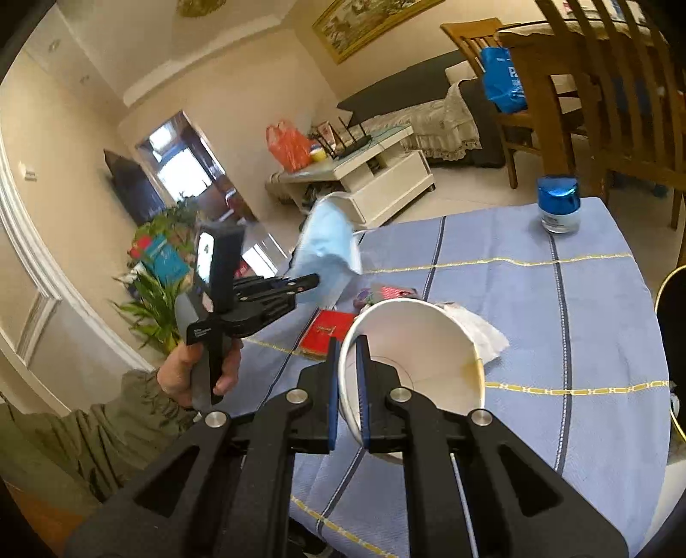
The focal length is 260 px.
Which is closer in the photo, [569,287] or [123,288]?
[569,287]

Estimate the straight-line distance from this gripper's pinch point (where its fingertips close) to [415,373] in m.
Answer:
0.048

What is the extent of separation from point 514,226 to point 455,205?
108.8cm

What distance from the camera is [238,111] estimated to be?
106.02 inches

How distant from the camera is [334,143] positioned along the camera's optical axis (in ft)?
5.847

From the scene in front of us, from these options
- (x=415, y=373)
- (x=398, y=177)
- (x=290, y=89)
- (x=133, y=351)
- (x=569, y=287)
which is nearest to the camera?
(x=415, y=373)

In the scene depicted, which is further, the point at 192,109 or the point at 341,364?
the point at 192,109

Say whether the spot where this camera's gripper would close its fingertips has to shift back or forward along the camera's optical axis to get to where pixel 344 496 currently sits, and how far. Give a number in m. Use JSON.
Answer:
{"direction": "forward", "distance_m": 0.034}

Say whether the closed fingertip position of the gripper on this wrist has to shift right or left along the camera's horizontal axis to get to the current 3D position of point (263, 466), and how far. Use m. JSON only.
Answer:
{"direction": "left", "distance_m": 0.021}

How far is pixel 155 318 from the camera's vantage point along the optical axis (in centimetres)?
67.2

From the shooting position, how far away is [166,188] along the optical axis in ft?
8.654

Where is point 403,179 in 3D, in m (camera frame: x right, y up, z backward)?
(0.331, 0.567, -1.439)

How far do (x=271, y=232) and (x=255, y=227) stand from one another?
762 mm

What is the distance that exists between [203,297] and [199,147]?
3.434m

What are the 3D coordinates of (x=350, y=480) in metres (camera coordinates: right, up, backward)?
(0.003, -0.171, -0.174)

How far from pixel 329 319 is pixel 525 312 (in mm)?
231

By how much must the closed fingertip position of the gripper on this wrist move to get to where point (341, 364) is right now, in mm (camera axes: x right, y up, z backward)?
(-3, 2, 28)

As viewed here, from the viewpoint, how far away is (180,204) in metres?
1.845

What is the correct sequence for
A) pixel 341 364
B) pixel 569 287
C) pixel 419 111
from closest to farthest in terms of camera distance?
pixel 341 364, pixel 569 287, pixel 419 111

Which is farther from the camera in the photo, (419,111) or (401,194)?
(419,111)

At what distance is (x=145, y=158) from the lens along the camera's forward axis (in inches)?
92.44

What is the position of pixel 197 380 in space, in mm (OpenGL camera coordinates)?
(-157, -108, -229)

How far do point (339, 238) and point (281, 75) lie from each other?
3729mm

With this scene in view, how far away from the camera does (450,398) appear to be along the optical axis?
0.125 m

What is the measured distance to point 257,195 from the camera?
3186 mm

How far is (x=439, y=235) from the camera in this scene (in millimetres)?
371

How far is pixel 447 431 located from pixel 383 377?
0.033 metres
